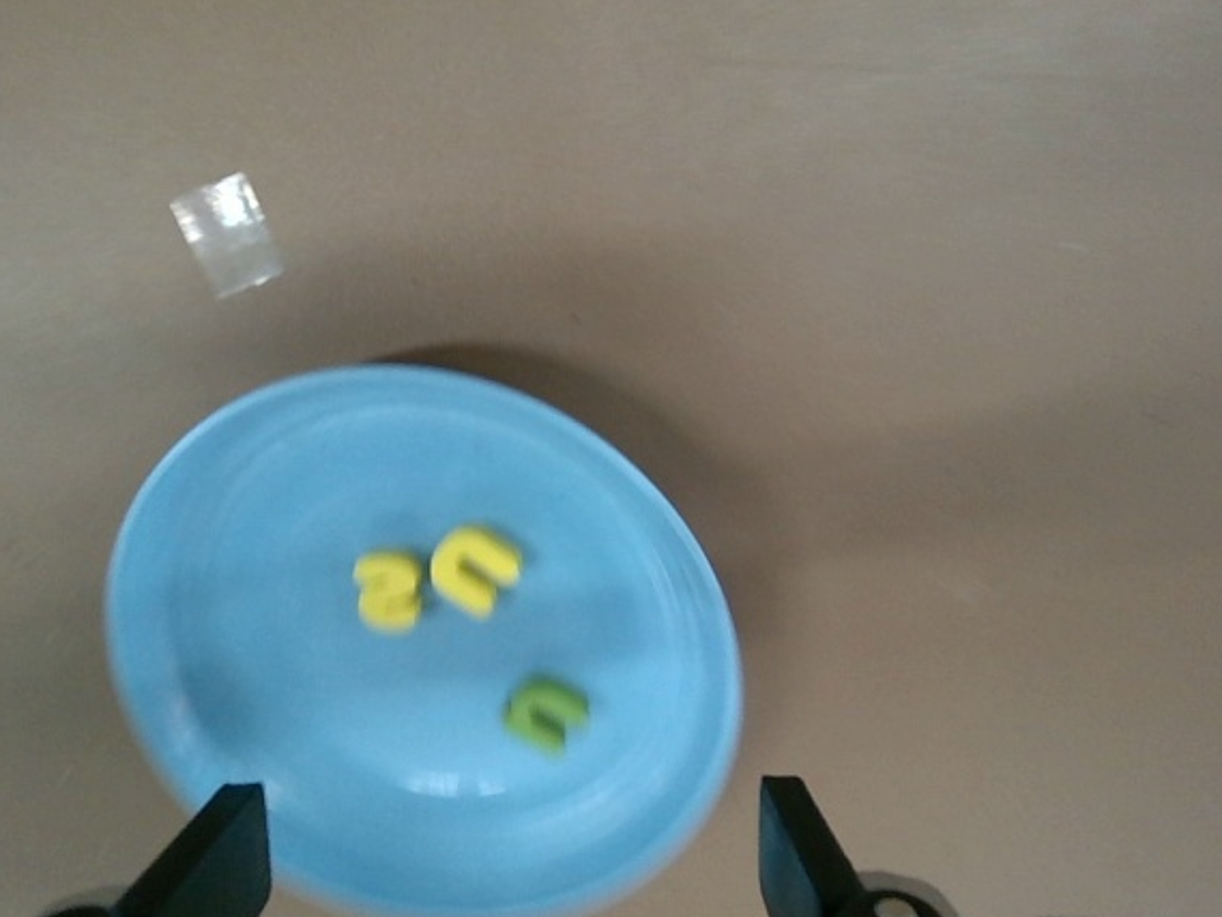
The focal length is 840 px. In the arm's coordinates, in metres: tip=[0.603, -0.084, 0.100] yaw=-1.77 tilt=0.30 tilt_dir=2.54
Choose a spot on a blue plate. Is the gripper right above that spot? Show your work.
Blue plate: at (419, 817)
Spot straight below the gripper: (574, 574)
Error right in the picture ≈ -0.057 m
Error up in the picture ≈ -0.096 m
Picture right, in the arm's axes = (cos(yaw), sin(yaw)) = (cos(-1.77), sin(-1.77)) = (-0.198, -0.980)
Picture up, in the arm's axes = (-sin(yaw), cos(yaw)) = (0.980, -0.198)
Move = error right × picture right + error up × picture up = -0.057 × (-0.198, -0.980) + (-0.096) × (0.980, -0.198) = (-0.083, 0.075) m
New position = tip + move = (0.603, -0.084) + (-0.083, 0.075) = (0.520, -0.009) m
Distance to move = √((-0.083)² + 0.075²) = 0.112 m
Lined up (within 0.02 m)? 0.112 ≥ 0.02, so no
